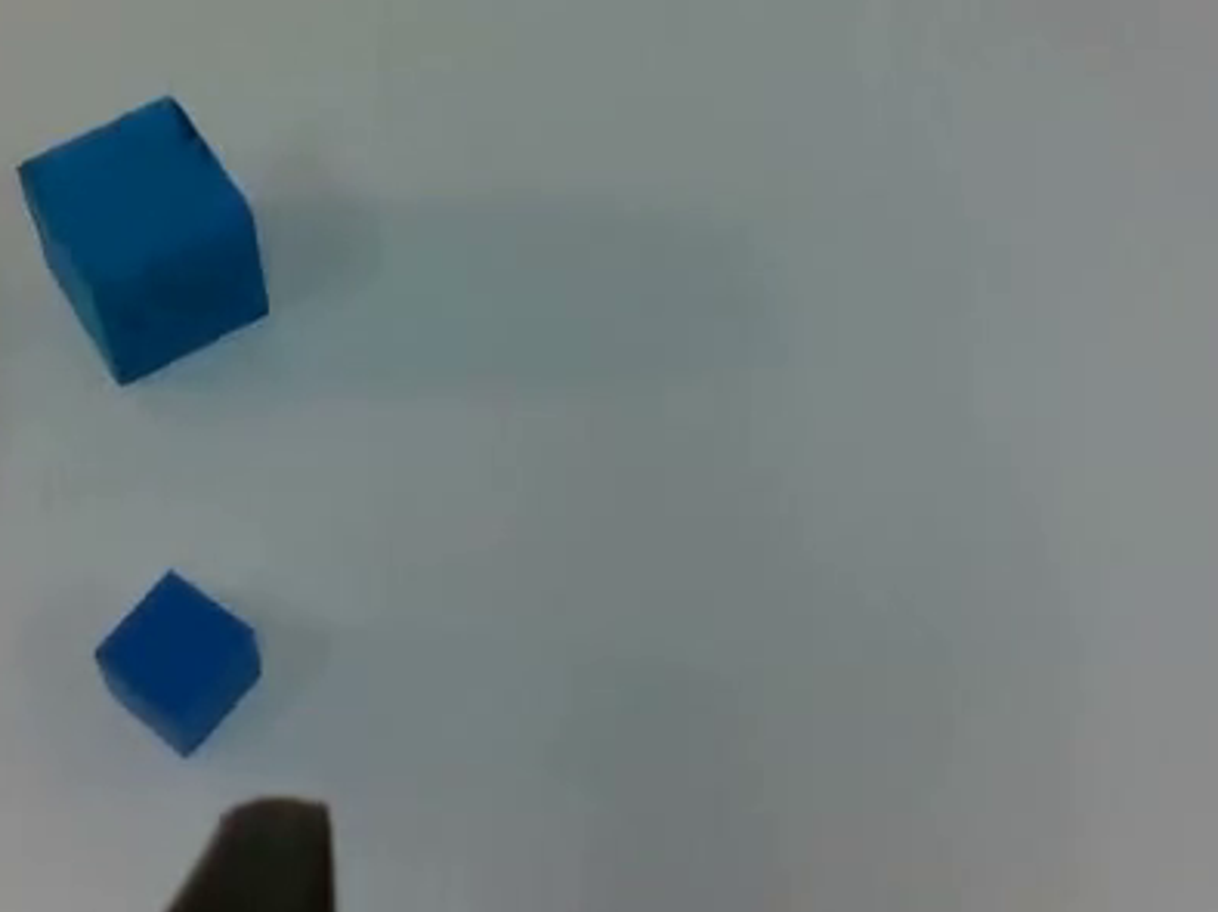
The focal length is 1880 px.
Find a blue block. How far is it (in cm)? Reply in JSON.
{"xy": [140, 214], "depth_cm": 50.4}
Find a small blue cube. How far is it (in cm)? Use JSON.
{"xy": [180, 660], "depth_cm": 45.9}
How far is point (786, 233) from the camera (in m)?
0.557
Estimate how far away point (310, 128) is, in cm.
58.6
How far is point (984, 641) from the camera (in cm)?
48.5
